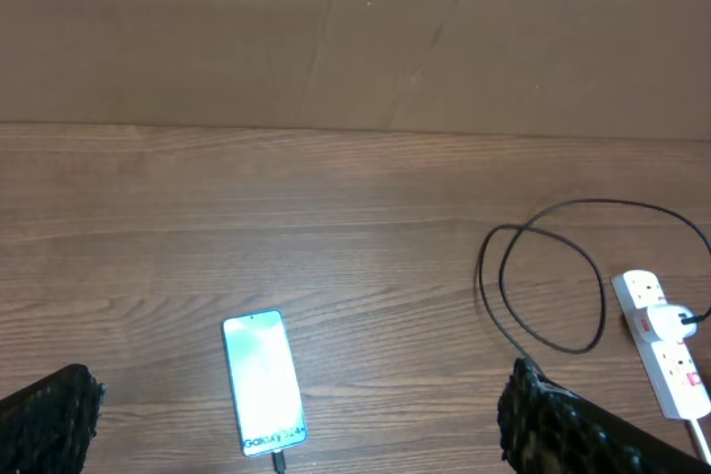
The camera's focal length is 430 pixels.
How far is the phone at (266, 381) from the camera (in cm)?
51.1
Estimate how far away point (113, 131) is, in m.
0.606
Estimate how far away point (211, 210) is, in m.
0.588
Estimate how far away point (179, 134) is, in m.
0.623
